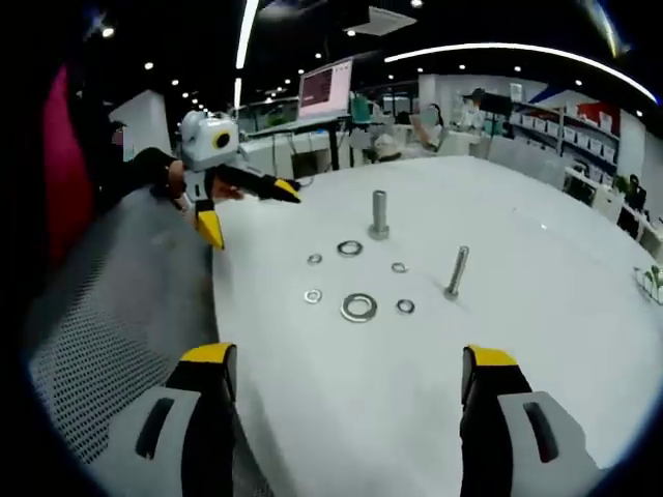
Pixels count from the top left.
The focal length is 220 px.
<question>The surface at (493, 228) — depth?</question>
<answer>32.0 centimetres</answer>
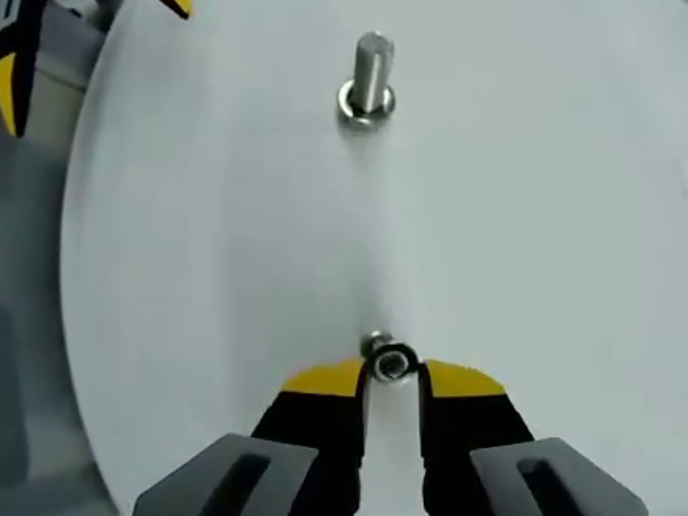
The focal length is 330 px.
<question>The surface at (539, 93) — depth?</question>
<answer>20.9 centimetres</answer>
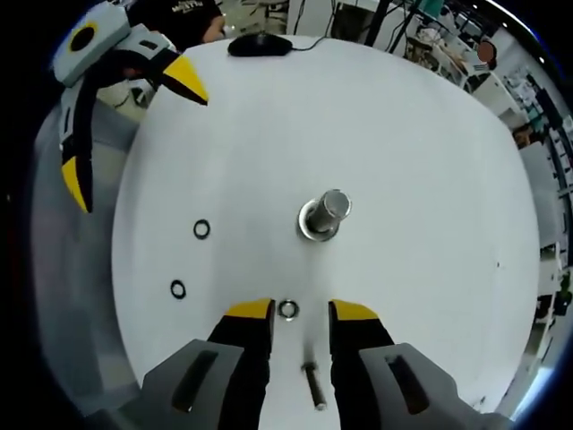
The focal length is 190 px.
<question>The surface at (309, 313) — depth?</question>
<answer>15.3 centimetres</answer>
